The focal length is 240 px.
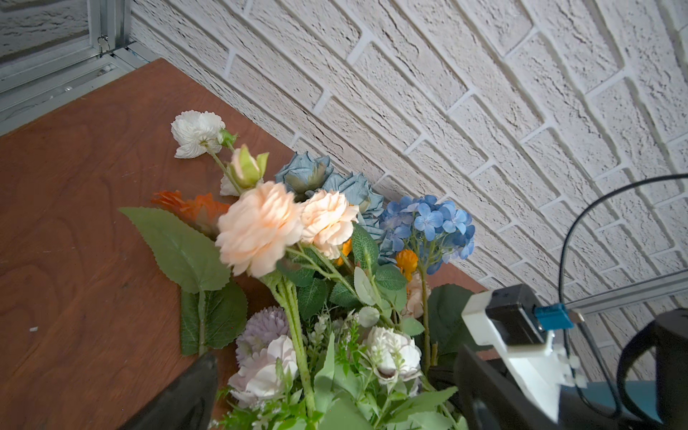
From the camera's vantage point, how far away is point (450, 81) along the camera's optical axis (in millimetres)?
370

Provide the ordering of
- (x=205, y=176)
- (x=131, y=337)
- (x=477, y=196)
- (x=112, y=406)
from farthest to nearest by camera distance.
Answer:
(x=477, y=196)
(x=205, y=176)
(x=131, y=337)
(x=112, y=406)

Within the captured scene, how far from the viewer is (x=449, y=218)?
0.368m

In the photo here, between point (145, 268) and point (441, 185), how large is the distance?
494mm

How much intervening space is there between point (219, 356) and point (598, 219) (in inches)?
29.04

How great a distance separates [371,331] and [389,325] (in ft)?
0.108

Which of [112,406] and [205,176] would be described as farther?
[205,176]

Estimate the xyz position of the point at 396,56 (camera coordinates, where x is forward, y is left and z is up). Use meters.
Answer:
(0.356, -0.086, 0.231)

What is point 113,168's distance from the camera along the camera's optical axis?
252 millimetres

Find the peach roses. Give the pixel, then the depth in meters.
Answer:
(261, 227), 0.164 meters

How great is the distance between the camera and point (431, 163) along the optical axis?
1.540 feet

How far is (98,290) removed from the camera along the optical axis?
7.91 inches

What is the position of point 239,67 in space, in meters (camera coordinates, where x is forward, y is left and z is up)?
(0.385, 0.158, 0.234)

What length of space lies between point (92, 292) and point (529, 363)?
1.130 ft

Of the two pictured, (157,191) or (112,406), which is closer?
(112,406)

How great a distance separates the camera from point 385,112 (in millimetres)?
411

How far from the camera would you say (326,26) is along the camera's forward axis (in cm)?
33.9

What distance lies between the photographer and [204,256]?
208 millimetres
